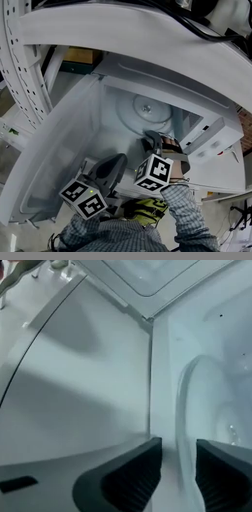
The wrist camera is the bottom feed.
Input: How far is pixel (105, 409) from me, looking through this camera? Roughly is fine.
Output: Around 15 cm.
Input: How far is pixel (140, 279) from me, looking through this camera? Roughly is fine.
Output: Around 15 cm.
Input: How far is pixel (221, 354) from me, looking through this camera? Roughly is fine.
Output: Around 23 cm.
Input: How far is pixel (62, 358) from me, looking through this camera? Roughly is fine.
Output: Around 13 cm.
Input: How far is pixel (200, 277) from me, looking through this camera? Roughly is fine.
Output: Around 12 cm.
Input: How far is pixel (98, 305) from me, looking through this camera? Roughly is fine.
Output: Around 17 cm.
